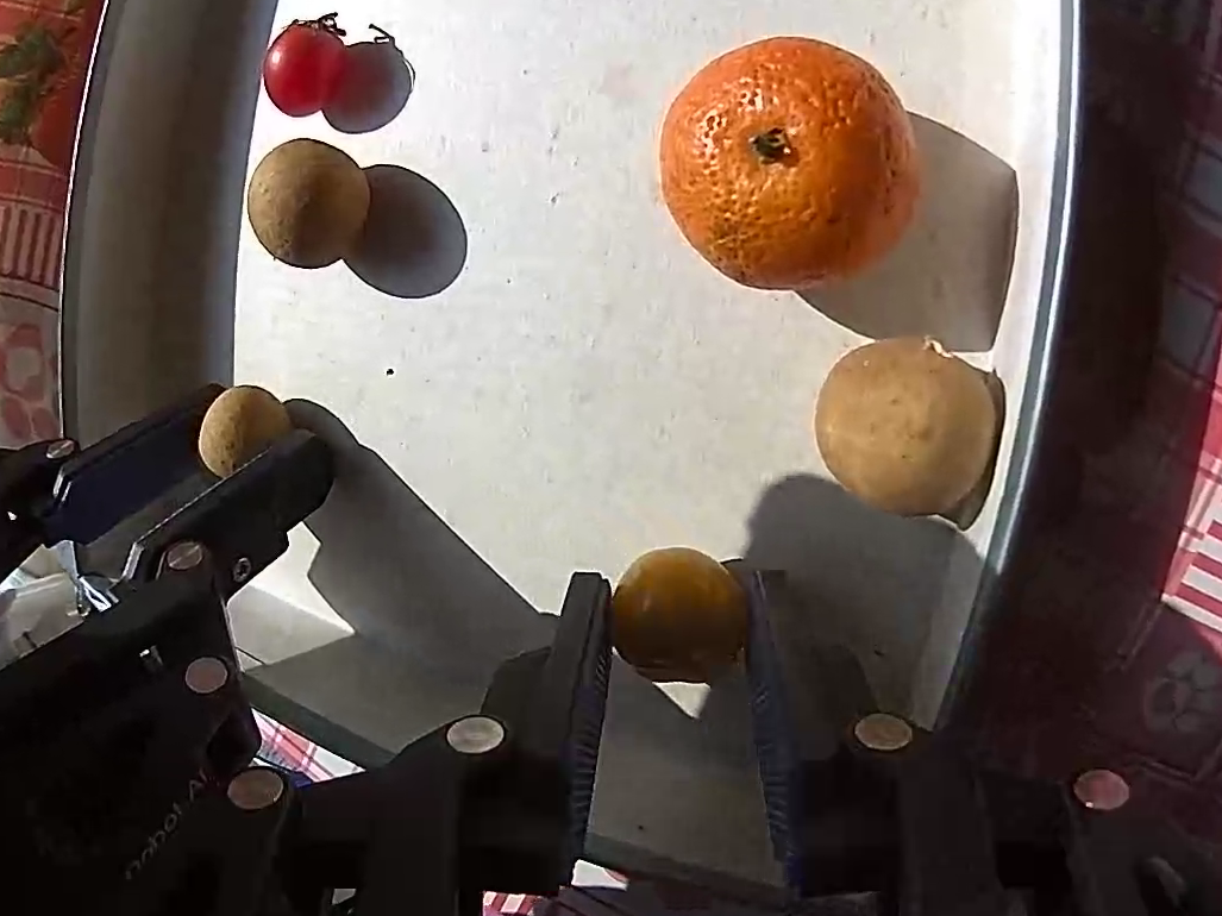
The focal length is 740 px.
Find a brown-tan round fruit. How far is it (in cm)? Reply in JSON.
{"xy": [906, 418], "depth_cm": 9.1}
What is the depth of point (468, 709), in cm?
14.0
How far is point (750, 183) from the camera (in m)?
0.089
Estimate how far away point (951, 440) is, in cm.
9.0
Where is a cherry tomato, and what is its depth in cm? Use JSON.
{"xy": [305, 63], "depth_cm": 12.5}
